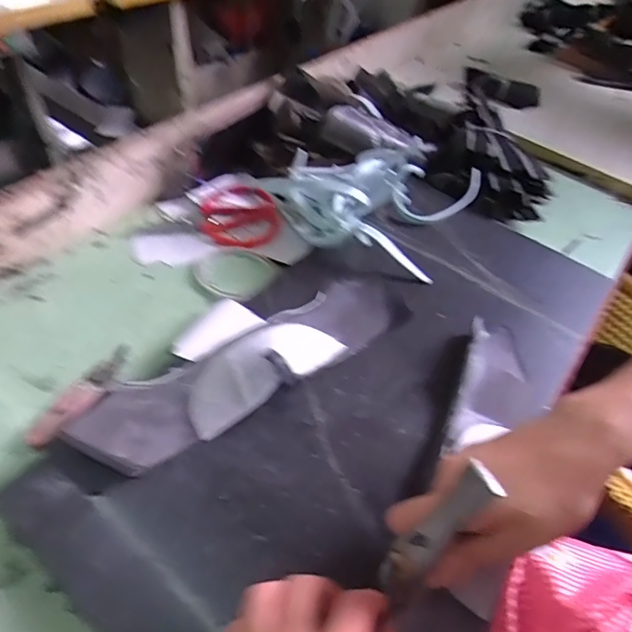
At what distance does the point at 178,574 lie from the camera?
0.314 meters

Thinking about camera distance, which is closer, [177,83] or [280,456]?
[280,456]

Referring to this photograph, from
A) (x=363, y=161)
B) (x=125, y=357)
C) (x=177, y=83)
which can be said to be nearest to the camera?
(x=125, y=357)

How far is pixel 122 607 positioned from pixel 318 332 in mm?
263

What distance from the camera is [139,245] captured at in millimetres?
544

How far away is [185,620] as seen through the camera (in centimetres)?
29.9

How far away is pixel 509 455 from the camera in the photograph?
0.280 m

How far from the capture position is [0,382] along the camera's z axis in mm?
414

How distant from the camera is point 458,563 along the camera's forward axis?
0.267m

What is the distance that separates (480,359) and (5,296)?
0.483 m

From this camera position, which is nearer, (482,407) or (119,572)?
(119,572)

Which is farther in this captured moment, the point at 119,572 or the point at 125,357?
the point at 125,357

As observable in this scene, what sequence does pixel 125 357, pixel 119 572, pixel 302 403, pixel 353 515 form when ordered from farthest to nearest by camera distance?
pixel 125 357 > pixel 302 403 > pixel 353 515 > pixel 119 572

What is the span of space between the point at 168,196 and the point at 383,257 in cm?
29.3

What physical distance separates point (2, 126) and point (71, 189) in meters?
1.174

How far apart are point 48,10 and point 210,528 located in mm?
1221

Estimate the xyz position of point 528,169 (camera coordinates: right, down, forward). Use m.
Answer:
(0.289, -0.199, 0.623)

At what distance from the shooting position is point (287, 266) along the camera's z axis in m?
0.529

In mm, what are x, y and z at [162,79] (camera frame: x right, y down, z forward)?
(-517, -797, 1540)

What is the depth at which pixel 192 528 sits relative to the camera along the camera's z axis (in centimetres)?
33.4

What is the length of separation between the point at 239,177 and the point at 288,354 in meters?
0.315

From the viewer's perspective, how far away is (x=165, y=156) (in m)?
0.569

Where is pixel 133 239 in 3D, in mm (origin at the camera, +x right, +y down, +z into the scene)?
(-219, -91, 547)
